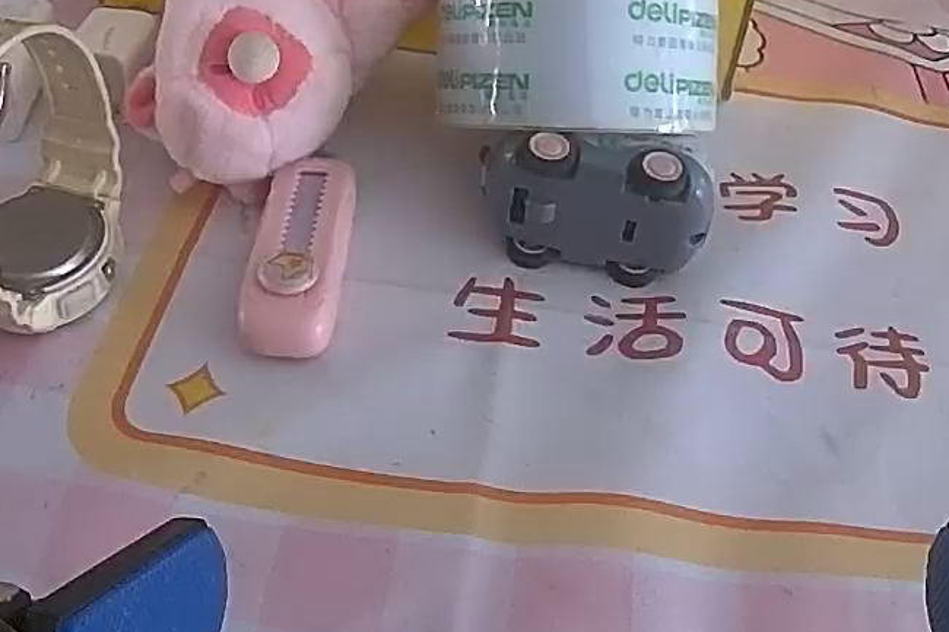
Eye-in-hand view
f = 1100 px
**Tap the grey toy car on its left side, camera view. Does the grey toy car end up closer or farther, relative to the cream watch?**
farther

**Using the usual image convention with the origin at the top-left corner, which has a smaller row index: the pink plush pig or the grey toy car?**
the pink plush pig

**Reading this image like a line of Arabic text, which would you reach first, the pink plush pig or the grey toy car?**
the grey toy car

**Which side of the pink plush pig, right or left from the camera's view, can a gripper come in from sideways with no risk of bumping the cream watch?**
right

